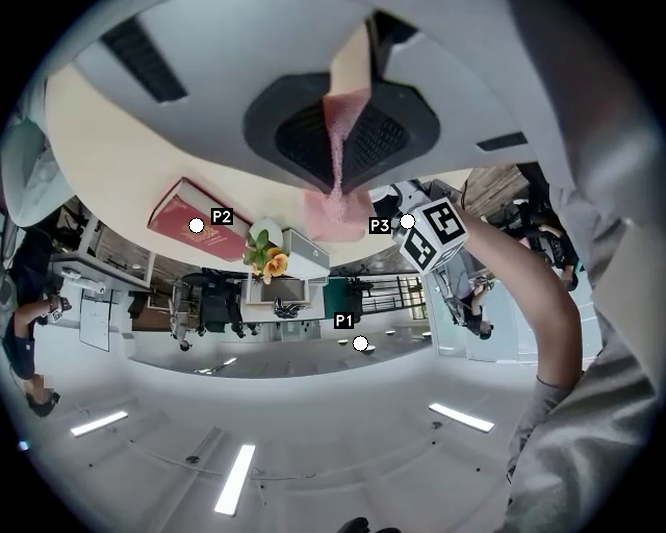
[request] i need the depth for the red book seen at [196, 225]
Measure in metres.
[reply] 0.27 metres
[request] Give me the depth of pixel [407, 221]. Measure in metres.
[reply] 0.23 metres
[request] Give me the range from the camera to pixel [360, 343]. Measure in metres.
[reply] 5.29 metres
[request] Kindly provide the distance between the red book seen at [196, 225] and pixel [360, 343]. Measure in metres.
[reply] 5.87 metres
